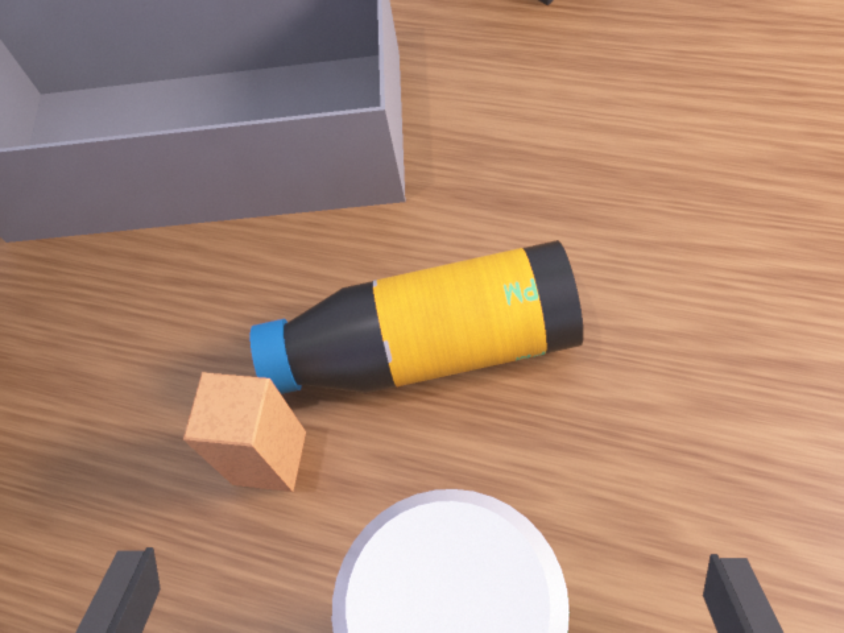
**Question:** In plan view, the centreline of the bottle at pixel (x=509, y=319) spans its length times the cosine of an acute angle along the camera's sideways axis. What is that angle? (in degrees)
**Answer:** 11

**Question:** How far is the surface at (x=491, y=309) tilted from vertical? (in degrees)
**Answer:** 63

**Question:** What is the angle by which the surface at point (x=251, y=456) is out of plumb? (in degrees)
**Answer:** 0

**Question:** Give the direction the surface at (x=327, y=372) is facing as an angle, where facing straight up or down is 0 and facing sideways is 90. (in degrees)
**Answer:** 65

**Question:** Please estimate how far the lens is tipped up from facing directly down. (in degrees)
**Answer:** 28

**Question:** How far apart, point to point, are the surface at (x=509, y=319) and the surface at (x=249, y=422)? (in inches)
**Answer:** 4.1

